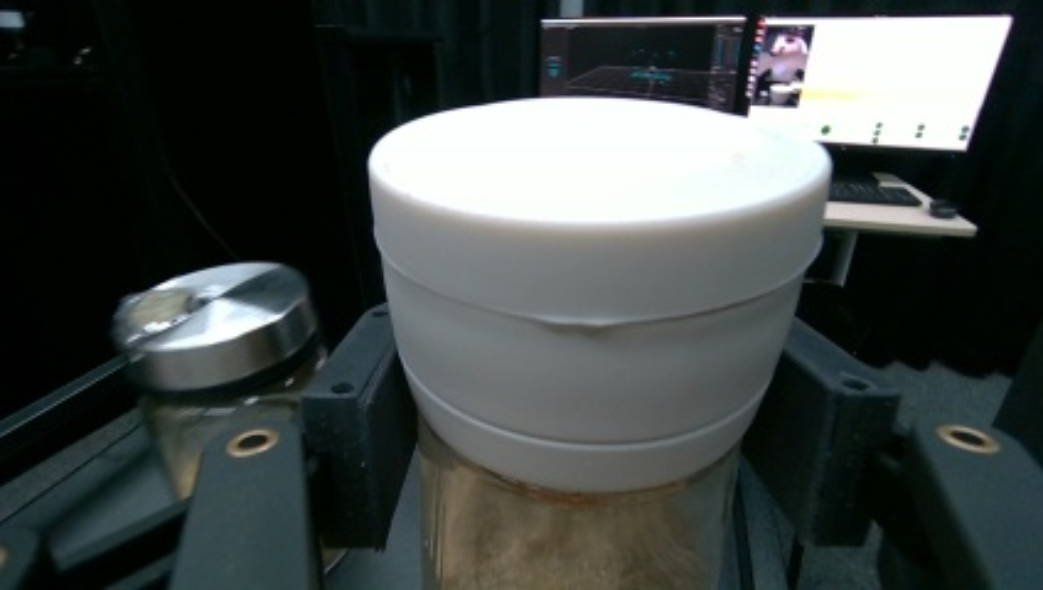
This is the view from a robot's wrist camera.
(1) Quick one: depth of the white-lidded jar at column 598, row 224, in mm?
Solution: 51 millimeters, roughly.
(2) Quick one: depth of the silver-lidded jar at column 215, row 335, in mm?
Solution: 208 millimeters, roughly.
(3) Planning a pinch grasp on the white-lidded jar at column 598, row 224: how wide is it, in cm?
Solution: About 5 centimeters, judging by the image.
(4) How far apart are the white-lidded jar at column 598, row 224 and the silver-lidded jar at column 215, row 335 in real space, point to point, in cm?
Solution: They're about 20 centimeters apart.
